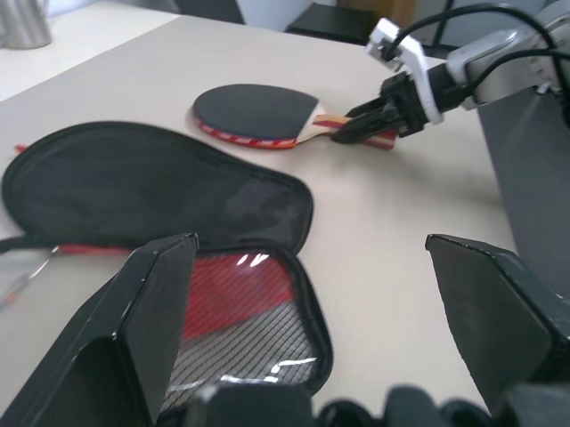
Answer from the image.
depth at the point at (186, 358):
204 mm
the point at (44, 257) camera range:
256 mm
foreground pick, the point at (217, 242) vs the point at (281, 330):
The point at (281, 330)
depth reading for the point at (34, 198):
285 mm
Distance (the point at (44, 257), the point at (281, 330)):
182 mm
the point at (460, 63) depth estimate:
326 mm
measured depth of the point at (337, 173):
369 mm
